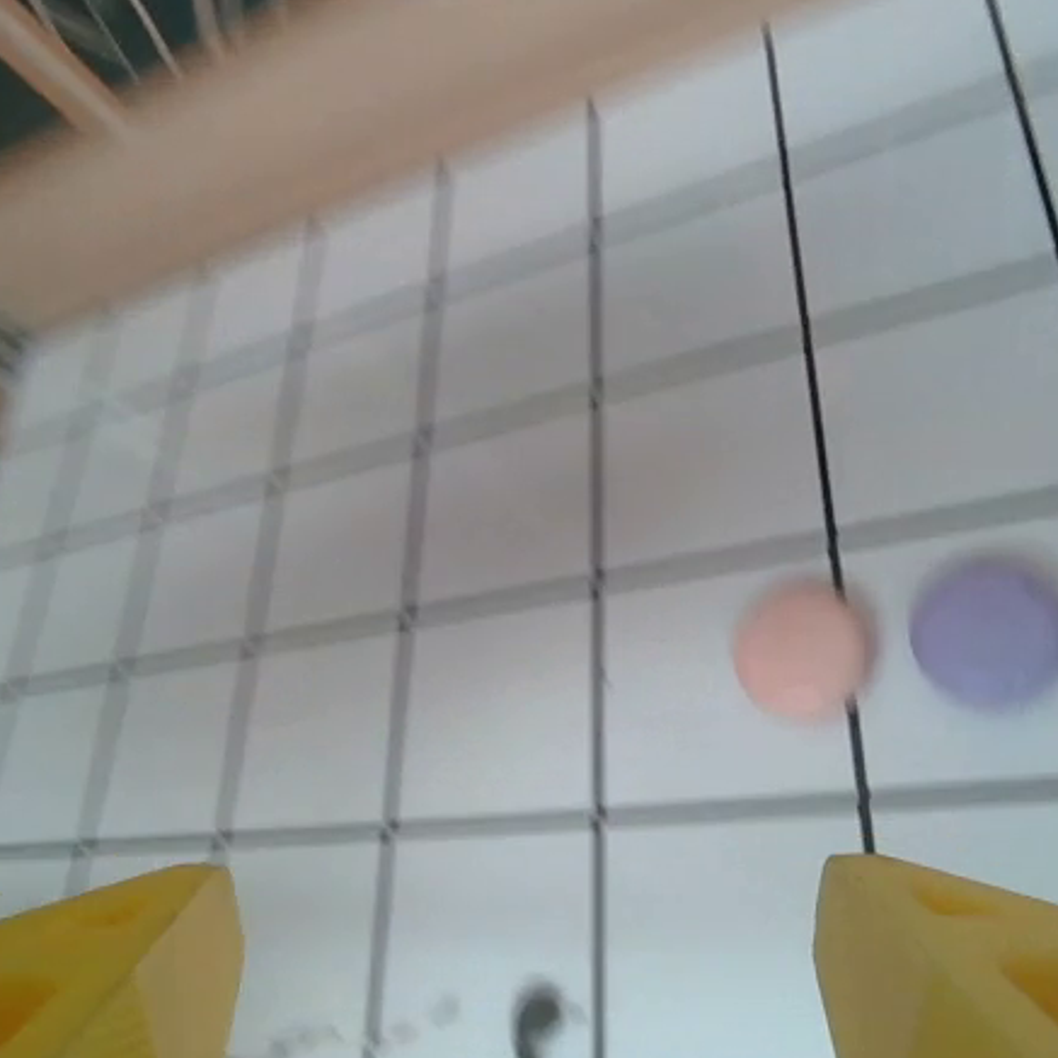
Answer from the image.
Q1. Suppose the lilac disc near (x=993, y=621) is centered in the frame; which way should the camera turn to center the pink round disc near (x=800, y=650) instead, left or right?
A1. Left.

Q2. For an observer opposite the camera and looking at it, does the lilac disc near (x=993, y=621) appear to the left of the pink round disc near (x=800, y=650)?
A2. Yes.

